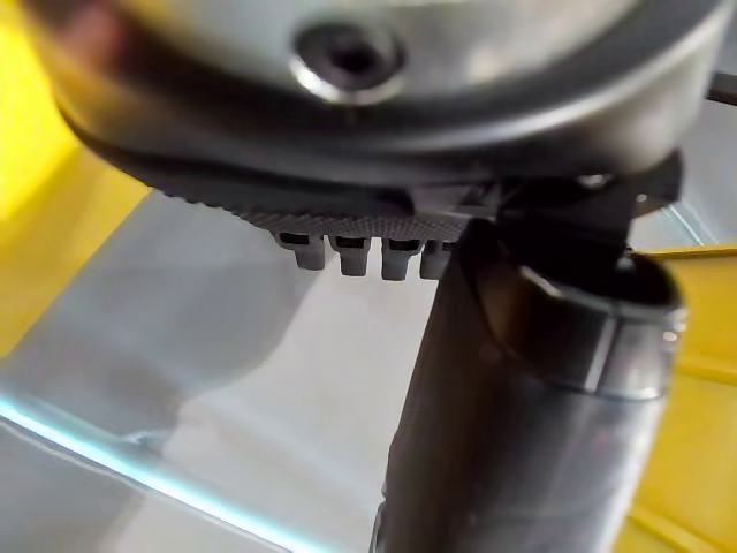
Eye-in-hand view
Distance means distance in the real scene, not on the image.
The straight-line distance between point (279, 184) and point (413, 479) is 59 millimetres.
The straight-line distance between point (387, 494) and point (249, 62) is 85 millimetres.
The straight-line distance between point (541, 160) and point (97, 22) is 59 millimetres.
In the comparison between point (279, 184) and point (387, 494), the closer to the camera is point (279, 184).
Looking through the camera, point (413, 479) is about 67 millimetres away.
